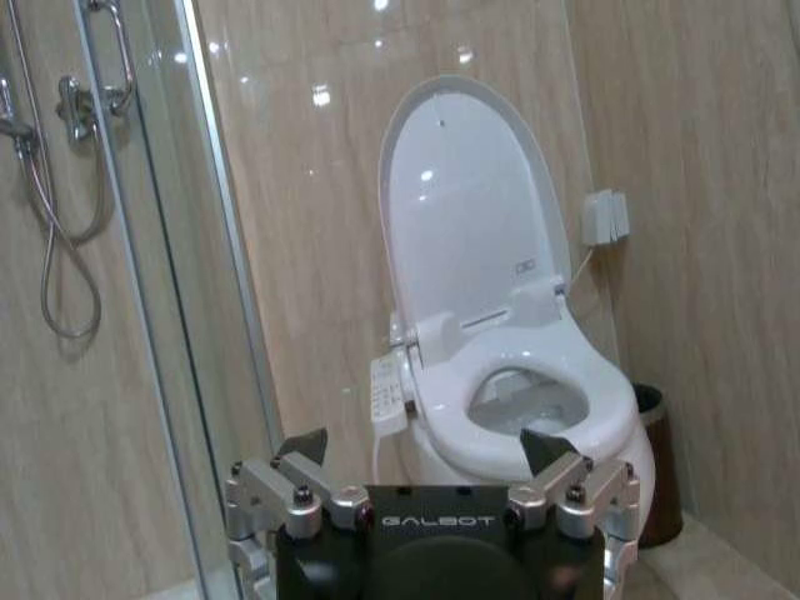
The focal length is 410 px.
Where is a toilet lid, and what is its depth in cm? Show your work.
Position in the image: (470, 215)
Edge pixels: (381, 213), (551, 184)
Size in pixels = √((551 − 381)² + (213 − 184)²) = 172 px
Physical size ≈ 39.0 cm
Depth = focal length × physical size / size in pixels = 410 × 39.0 / 172 = 93.0 cm
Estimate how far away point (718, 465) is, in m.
0.946
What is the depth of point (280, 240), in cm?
118.3
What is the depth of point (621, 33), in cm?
102.0
